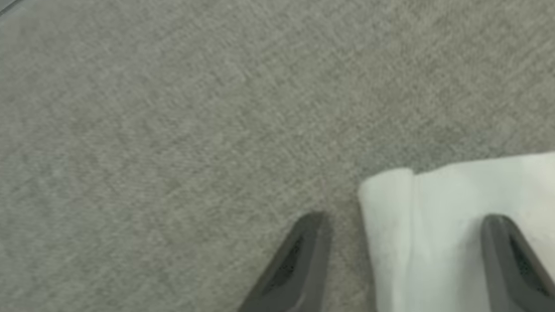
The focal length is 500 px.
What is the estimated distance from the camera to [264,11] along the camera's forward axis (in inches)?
4.60

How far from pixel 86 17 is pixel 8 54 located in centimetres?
2.0

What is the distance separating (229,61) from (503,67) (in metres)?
0.06

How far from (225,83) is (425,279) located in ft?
0.20

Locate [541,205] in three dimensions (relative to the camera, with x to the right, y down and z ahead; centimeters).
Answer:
(5.3, 1.0, 9.1)

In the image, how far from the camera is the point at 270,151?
10.5cm

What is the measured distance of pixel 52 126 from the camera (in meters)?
0.12

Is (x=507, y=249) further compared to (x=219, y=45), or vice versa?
(x=219, y=45)

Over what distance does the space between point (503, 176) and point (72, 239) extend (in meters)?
0.09

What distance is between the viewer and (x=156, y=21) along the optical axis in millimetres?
123

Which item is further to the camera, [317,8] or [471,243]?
[317,8]

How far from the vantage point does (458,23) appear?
10.5 cm

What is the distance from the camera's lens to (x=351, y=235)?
9.6cm

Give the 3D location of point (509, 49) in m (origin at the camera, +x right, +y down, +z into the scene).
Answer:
(0.049, -0.023, 0.100)

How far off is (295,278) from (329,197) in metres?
0.02

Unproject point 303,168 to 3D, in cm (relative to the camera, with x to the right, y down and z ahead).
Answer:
(0.5, 0.3, 10.2)

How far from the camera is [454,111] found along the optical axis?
9.9 cm

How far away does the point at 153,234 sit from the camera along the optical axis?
10.5 centimetres

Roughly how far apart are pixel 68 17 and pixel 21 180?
4.0cm

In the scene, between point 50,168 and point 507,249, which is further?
point 50,168

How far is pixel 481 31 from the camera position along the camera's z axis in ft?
0.34
